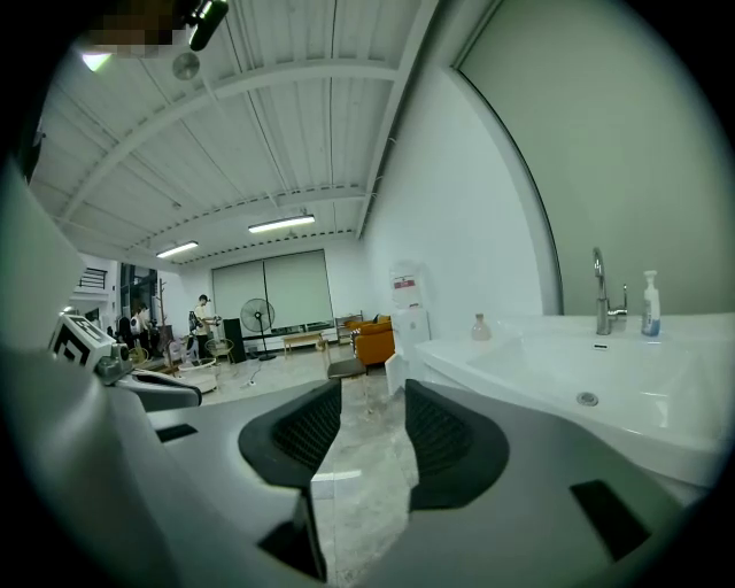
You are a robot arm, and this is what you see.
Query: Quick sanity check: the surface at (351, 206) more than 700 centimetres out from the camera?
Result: No.
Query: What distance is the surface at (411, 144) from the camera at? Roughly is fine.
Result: The surface at (411, 144) sits about 133 centimetres away.
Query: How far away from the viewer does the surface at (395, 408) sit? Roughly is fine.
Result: I'd say 139 centimetres.
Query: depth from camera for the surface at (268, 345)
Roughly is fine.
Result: Its depth is about 399 centimetres.
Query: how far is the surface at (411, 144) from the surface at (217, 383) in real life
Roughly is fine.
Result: Estimated: 425 centimetres.
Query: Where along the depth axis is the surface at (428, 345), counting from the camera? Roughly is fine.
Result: I'd say 64 centimetres.
